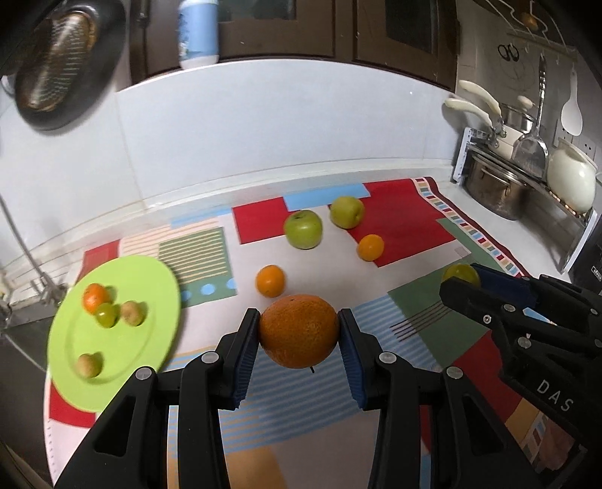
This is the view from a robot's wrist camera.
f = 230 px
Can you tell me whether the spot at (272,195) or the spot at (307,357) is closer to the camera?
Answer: the spot at (307,357)
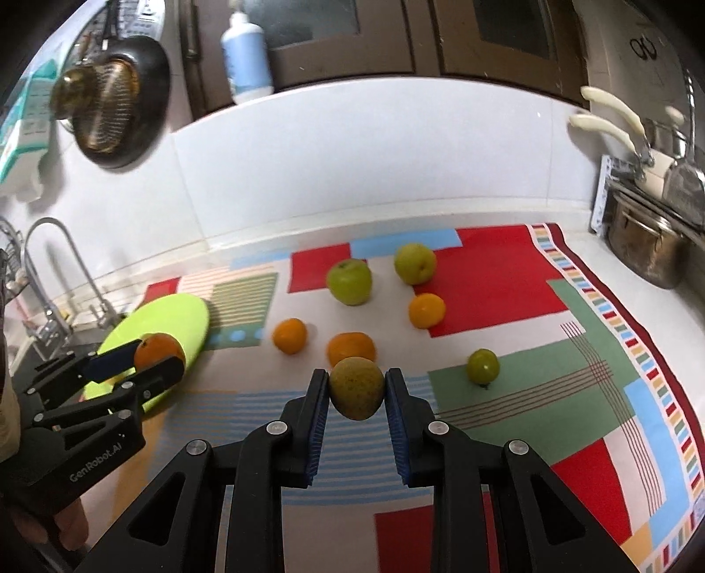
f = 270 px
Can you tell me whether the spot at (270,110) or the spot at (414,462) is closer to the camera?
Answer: the spot at (414,462)
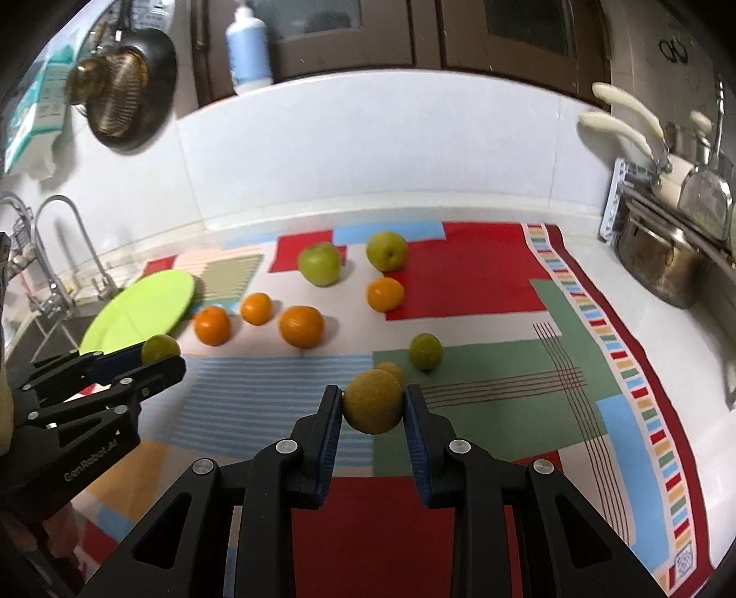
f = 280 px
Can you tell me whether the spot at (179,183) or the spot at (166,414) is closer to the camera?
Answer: the spot at (166,414)
